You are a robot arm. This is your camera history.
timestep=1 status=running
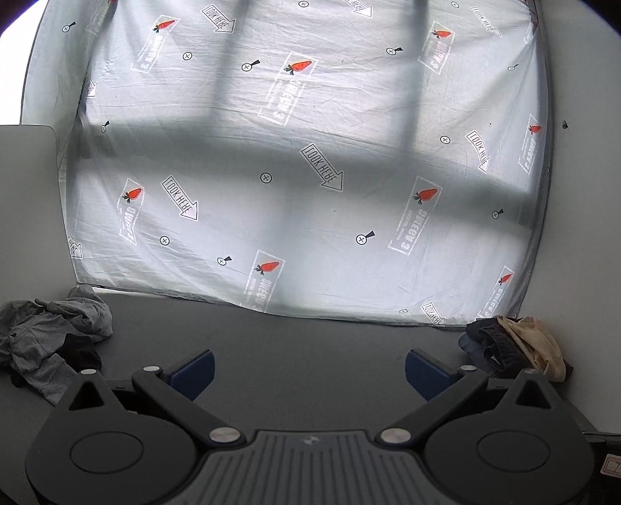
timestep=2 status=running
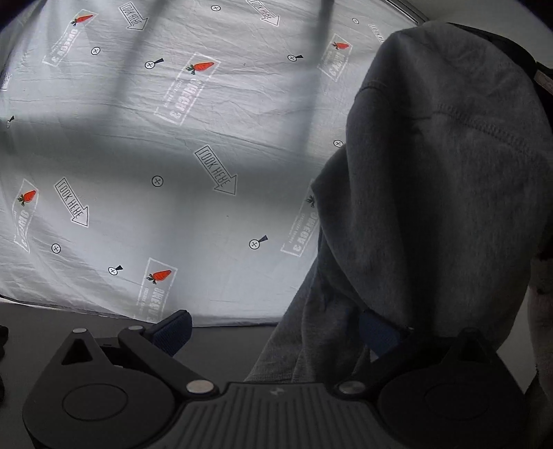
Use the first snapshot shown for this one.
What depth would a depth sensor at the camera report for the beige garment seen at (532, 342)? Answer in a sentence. That's 609 mm.
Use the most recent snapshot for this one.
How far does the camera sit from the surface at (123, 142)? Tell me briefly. 512 mm.
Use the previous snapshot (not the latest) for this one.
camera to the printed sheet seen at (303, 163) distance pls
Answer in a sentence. I'd say 696 mm.
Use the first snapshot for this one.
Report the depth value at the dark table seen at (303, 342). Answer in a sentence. It's roughly 750 mm from the lens.
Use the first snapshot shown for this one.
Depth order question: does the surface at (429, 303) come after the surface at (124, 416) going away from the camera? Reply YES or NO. YES
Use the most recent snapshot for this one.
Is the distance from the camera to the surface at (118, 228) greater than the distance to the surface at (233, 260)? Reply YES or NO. NO
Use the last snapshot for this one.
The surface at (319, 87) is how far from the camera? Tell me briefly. Close to 644 mm.
